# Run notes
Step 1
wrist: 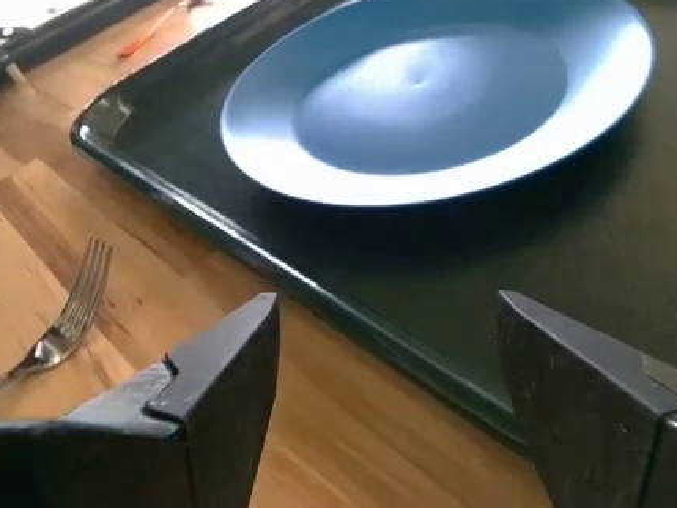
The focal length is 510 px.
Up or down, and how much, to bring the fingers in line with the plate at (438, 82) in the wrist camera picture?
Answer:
up by 27mm
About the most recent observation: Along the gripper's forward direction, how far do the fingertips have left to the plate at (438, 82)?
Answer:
about 235mm
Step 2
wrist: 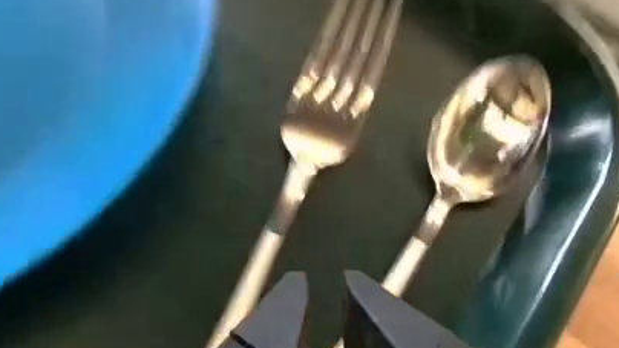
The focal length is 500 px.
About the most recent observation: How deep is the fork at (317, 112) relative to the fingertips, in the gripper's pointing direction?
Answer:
about 83mm
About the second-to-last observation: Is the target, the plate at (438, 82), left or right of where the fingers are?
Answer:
right
